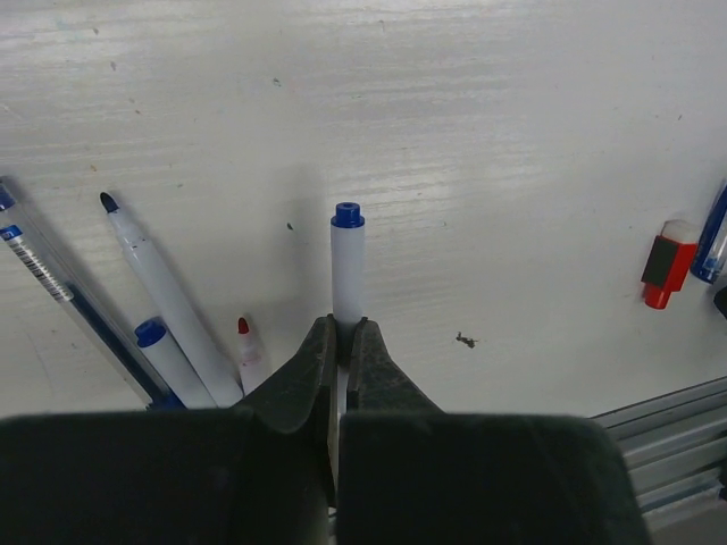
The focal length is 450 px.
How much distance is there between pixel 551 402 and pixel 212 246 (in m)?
0.183

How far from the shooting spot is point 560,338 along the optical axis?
0.687 ft

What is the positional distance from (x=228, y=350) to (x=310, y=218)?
5.6cm

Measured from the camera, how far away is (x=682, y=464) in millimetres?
294

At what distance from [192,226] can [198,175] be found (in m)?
0.016

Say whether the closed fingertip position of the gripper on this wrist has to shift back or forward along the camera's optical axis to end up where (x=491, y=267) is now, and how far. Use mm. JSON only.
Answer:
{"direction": "forward", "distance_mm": 31}

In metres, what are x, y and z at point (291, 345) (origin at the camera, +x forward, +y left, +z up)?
(0.167, 0.028, -0.025)

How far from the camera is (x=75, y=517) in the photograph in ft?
0.096

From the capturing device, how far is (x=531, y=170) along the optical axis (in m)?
0.167

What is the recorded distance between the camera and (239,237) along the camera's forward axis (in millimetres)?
145

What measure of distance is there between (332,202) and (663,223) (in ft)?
0.503

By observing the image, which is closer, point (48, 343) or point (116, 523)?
point (116, 523)

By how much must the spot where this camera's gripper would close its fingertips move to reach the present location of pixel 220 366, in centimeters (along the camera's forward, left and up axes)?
(1.1, 4.7, -1.5)

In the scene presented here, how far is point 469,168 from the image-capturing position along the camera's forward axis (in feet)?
0.522

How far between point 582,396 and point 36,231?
9.67 inches

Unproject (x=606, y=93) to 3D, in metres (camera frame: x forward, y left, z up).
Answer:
(0.163, -0.088, 0.068)

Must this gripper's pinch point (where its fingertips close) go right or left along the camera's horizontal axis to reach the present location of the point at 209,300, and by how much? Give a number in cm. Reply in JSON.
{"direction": "left", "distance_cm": 4.7}

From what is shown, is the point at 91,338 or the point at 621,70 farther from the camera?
the point at 621,70

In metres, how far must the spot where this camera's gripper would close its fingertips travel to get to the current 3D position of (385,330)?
0.032

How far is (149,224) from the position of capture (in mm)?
135

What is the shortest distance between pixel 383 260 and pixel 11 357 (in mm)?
125

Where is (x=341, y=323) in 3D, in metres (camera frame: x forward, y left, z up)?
(0.134, 0.008, -0.013)

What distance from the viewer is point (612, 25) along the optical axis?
153mm

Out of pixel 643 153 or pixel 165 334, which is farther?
pixel 643 153

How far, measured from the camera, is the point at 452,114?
0.489 feet

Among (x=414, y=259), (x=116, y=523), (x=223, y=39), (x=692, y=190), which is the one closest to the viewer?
(x=116, y=523)

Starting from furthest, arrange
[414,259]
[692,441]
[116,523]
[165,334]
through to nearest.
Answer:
1. [692,441]
2. [414,259]
3. [165,334]
4. [116,523]
